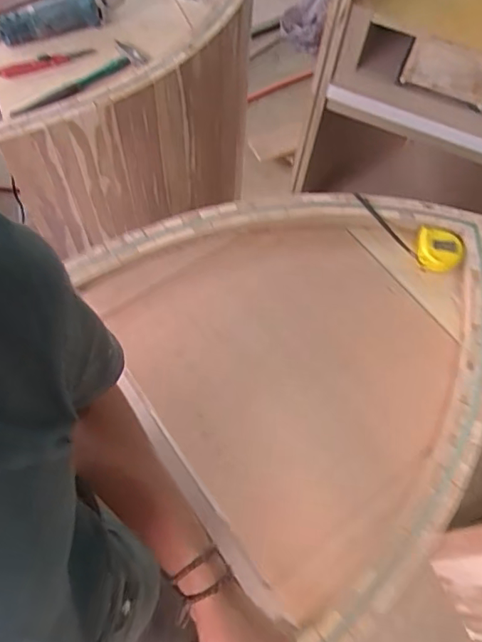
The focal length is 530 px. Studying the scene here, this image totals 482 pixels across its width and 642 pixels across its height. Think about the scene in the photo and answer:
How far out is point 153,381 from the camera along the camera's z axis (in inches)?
29.36

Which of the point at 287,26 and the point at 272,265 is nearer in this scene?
the point at 272,265

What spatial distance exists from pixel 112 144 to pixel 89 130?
0.199 feet

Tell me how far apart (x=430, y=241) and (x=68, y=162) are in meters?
0.691

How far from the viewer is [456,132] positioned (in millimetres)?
1414

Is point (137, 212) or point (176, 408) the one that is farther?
point (137, 212)

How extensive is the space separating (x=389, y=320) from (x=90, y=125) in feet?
2.218

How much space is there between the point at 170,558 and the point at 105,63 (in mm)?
1032

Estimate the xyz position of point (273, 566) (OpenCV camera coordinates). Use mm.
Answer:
(39, 292, 652)

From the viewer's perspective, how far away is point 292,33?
4.911ft

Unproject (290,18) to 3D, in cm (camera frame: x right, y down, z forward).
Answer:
(14.6, -88.7, 149.5)

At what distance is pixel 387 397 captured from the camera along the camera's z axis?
76.6cm

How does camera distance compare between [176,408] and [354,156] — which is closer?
[176,408]

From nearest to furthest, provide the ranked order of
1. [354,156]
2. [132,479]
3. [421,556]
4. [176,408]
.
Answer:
1. [132,479]
2. [421,556]
3. [176,408]
4. [354,156]

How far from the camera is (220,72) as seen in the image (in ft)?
4.168

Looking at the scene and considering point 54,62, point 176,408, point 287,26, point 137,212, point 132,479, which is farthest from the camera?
point 287,26

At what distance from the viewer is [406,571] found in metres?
0.639

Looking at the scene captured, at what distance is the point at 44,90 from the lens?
1.036m

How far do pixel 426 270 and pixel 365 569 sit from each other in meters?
0.454

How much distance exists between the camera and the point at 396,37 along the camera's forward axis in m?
1.283

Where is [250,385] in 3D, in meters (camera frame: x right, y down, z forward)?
(0.015, 0.093, 0.779)

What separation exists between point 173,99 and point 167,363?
2.236 feet

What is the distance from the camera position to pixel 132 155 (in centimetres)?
112.8
